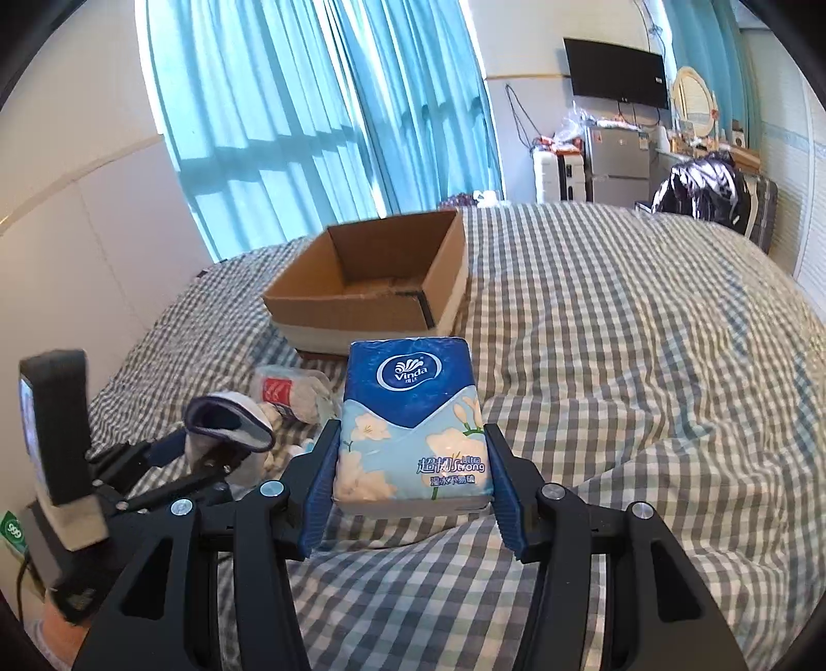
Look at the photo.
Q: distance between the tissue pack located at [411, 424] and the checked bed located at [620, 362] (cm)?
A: About 28.1 cm.
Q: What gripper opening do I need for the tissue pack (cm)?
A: About 4.8 cm.
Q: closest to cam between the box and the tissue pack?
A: The tissue pack.
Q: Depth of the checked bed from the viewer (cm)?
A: About 28.2 cm.
